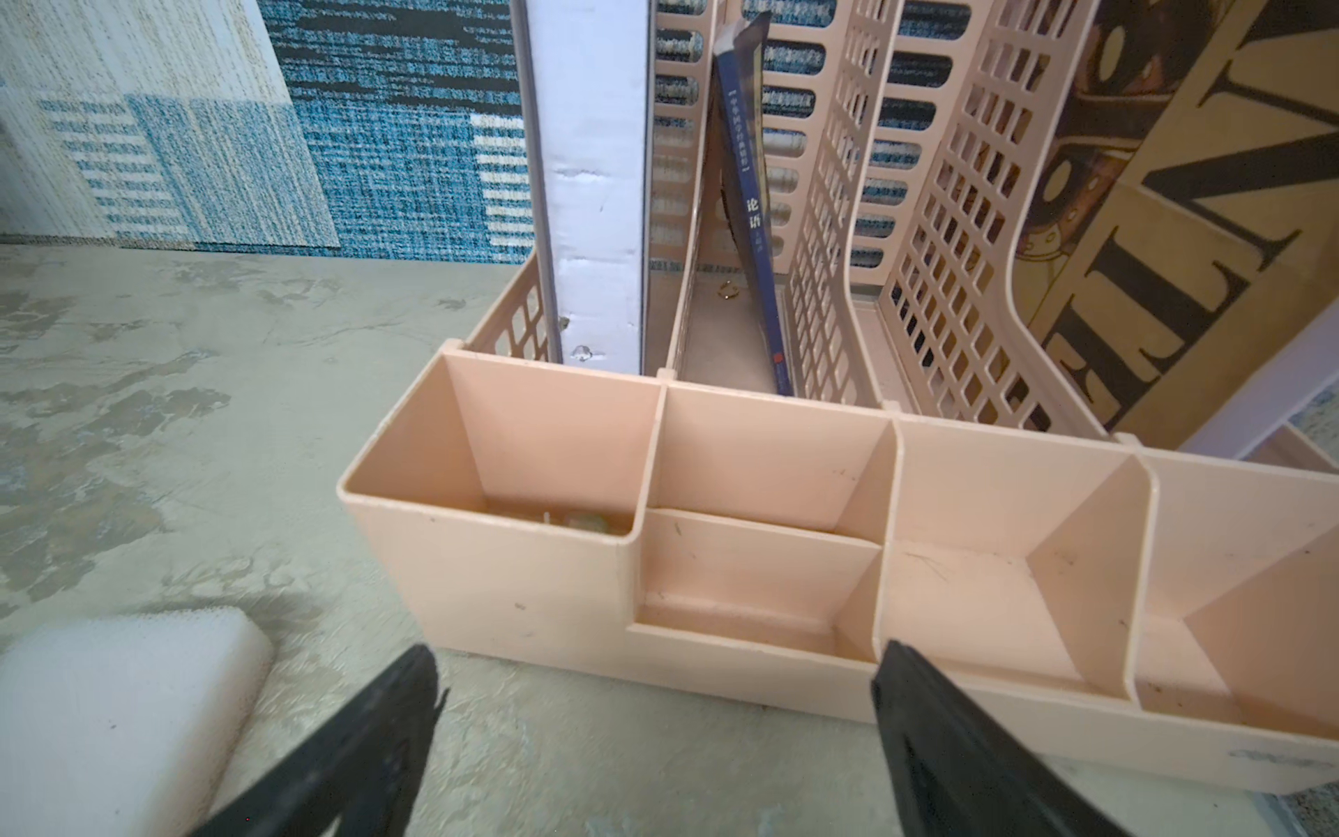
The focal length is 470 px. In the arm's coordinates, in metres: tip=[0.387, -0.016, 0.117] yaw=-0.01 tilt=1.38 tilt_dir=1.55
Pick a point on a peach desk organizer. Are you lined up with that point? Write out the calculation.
Peach desk organizer: pixel (508, 579)
Where the gripper would land if lowered straight down: (641, 833)
Gap right in the image ≈ -0.045 m
Gap up in the image ≈ 0.041 m
Image right, in the arm's axes = (cos(yaw), sin(yaw)) = (cos(-0.01), sin(-0.01)) = (1.000, -0.010)
Image up, in the arm's axes = (-sin(yaw), cos(yaw)) = (0.010, 1.000)
Move = gap right · image right + gap up · image up = -0.045 · (1.000, -0.010) + 0.041 · (0.010, 1.000) = (-0.045, 0.041) m
New position = tip + move = (0.387, -0.016) + (-0.045, 0.041) = (0.342, 0.025) m
Length of the move = √((-0.045)² + 0.041²) = 0.061 m
Lined up (within 0.02 m)? 0.061 ≥ 0.02, so no
